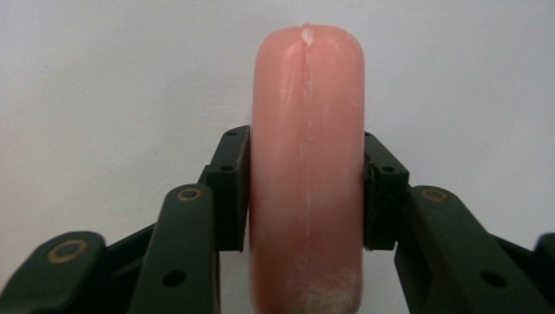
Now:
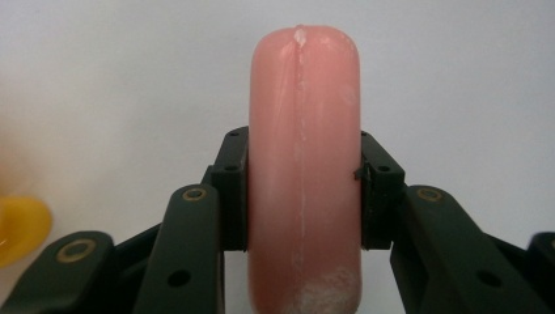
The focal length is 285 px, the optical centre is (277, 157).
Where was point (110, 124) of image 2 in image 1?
[28, 121]
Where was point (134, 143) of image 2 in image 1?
[60, 145]
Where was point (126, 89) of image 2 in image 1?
[47, 74]
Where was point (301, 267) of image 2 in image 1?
moved
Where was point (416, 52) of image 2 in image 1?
[431, 21]
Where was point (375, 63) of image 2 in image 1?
[376, 36]
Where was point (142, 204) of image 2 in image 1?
[74, 224]
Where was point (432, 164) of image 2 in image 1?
[445, 167]
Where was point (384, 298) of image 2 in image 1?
out of view
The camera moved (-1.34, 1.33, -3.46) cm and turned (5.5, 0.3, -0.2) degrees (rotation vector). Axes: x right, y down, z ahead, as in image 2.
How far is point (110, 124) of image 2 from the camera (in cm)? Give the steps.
Same point in image 1: (28, 121)
Lens distortion: small
Without the rotation = (28, 121) rotated by (-5.5, -0.3, 0.2) degrees = (27, 148)
Shift in x = 27 - 110 = -83 px
Pixels from centre = 27 - 277 = -250 px
Depth = (focal length × move right - pixels from centre × move ahead) / shift = (285 × (-1.34) - (-250) × (-3.46)) / (-83) = (-381.9 - 865) / (-83) = -1246.9 / (-83) = 15.0 cm
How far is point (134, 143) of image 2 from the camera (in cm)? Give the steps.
Same point in image 1: (60, 145)
Lens distortion: small
Without the rotation = (60, 145) rotated by (-5.5, -0.3, 0.2) degrees = (58, 172)
Shift in x = 58 - 134 = -76 px
Pixels from centre = 58 - 277 = -219 px
Depth = (focal length × move right - pixels from centre × move ahead) / shift = (285 × (-1.34) - (-219) × (-3.46)) / (-76) = (-381.9 - 757.74) / (-76) = -1139.64 / (-76) = 15.0 cm
